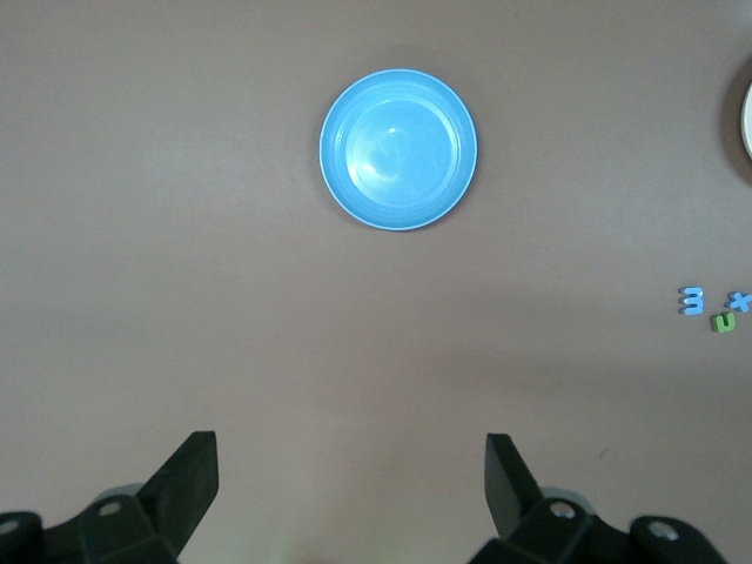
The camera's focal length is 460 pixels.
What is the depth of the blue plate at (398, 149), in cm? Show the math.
Physical span ≈ 20.0 cm
Edge pixels: (398, 69), (398, 230)
Apparent span = 230 − 69 = 161 px
Depth = focal length × physical span / apparent span = 460 × 20.0 / 161 = 57.1 cm
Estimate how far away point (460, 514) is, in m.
0.661
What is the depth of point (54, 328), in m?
0.647
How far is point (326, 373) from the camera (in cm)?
64.2
